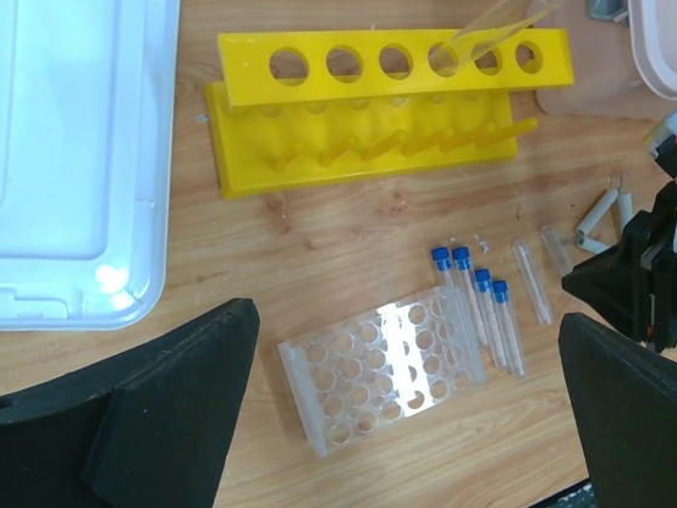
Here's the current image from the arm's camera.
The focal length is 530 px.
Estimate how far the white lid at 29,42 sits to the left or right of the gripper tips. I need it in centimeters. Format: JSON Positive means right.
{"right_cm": -23.0}
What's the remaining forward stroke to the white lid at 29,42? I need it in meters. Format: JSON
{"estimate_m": 0.210}
